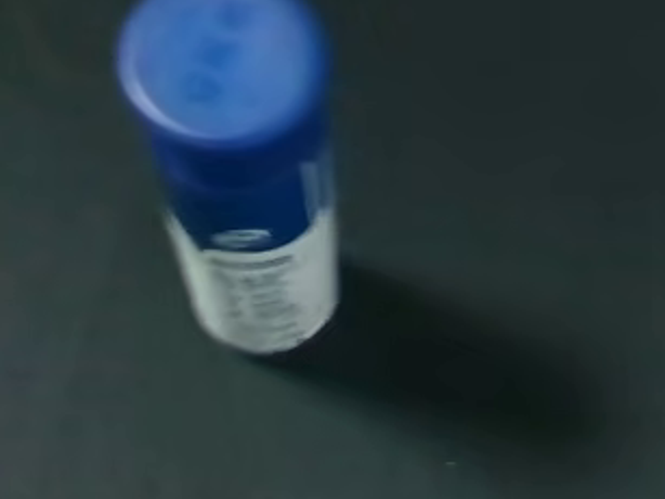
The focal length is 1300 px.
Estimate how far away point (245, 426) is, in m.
0.463
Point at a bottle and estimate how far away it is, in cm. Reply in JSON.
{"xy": [222, 48], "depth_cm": 31.2}
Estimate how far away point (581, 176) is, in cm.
50.2
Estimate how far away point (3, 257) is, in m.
0.479
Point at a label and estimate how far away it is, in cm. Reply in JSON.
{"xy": [261, 302], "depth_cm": 41.2}
